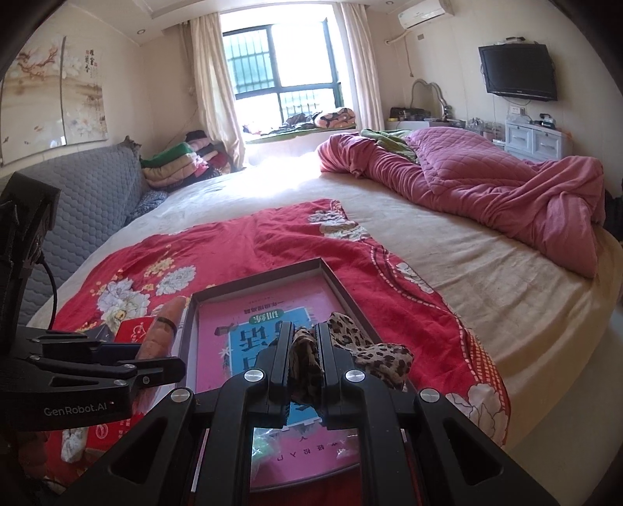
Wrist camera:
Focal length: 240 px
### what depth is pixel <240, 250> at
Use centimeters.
Estimated at 54 cm.

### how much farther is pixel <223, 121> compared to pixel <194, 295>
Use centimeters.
Pixel <223, 121> is 183 cm farther back.

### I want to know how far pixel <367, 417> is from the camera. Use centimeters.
Estimated at 6 cm.

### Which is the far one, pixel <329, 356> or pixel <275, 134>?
Pixel <275, 134>, by depth.

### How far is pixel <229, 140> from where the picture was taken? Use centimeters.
About 229 cm.

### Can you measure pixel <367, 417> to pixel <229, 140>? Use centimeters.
About 279 cm, straight-line.

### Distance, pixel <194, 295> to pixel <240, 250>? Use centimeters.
20 cm or so.

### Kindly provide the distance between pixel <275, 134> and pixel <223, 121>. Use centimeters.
Estimated: 71 cm.

